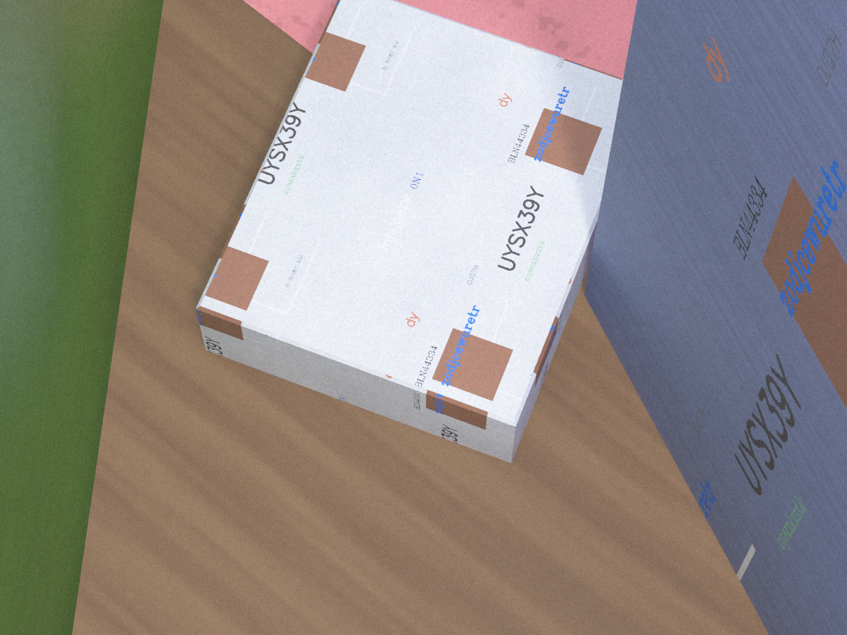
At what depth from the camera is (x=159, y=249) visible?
1.755 ft

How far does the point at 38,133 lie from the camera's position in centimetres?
42.2

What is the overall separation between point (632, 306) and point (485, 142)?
5.4 centimetres

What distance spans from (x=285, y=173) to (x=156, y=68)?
6.0 centimetres

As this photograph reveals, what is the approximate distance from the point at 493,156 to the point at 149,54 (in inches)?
3.61

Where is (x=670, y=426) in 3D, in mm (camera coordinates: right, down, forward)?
(55, 24, 505)

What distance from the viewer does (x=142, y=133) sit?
54.4cm

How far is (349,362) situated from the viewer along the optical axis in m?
0.50

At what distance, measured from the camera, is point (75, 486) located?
49.0 centimetres

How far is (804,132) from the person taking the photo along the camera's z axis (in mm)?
350

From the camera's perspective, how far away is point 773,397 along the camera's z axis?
0.42 metres

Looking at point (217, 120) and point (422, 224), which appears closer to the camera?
point (422, 224)

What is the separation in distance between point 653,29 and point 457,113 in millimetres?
123

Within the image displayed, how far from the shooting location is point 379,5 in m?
0.53

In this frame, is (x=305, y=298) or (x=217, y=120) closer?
(x=305, y=298)

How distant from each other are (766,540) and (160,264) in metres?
0.16

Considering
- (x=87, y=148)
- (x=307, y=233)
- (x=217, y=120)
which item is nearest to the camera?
(x=87, y=148)

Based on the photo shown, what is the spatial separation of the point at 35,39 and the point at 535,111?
0.467 feet

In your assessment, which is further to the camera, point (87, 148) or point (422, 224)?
point (422, 224)

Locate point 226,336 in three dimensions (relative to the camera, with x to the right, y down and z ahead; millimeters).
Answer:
(-44, 4, 510)

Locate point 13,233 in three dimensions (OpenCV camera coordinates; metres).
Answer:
(-0.074, -0.015, 0.407)

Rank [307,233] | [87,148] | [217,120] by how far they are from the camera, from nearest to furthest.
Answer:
[87,148] < [307,233] < [217,120]

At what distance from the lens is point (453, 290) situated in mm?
502
